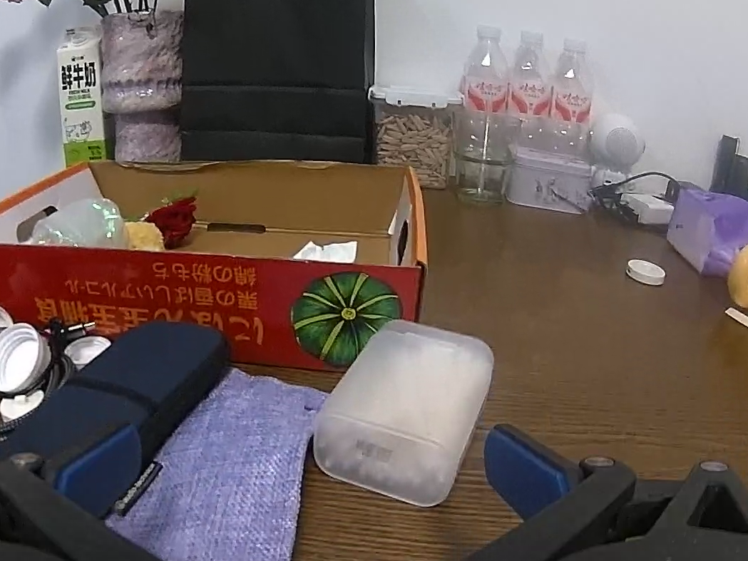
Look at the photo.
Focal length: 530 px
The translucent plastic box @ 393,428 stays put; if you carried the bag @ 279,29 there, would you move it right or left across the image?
right

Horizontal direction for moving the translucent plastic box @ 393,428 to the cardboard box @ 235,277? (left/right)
left

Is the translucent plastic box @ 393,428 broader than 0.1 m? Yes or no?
no

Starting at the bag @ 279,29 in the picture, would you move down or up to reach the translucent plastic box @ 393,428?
down

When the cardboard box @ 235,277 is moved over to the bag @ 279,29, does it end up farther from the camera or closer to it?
farther

